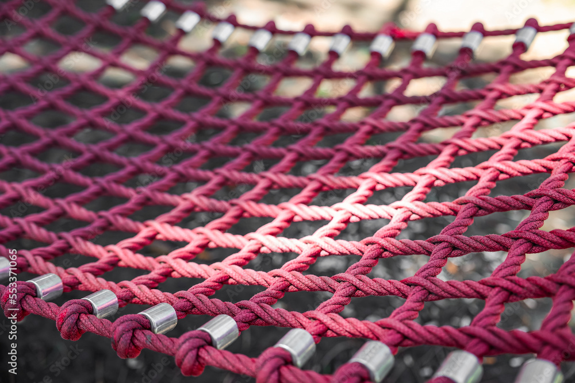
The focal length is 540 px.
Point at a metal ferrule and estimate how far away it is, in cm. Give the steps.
Pixel: (221, 331)
Opposite edges: (205, 324), (237, 337)
Size in the image = √((237 - 205)² + (337 - 324)²) = 35 px
True size ≈ 3.3 cm
Depth = focal length · true size / size in the image = 540 · 3.3 / 35 = 50.9 cm
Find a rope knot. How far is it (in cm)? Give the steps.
Pixel: (191, 352)
Opposite edges: (186, 375), (196, 330)
Size in the image = √((196 - 186)² + (375 - 330)²) = 46 px
True size ≈ 4.4 cm
Depth = focal length · true size / size in the image = 540 · 4.4 / 46 = 51.7 cm
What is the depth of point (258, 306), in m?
0.541
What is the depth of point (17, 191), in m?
0.732
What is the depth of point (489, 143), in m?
0.659
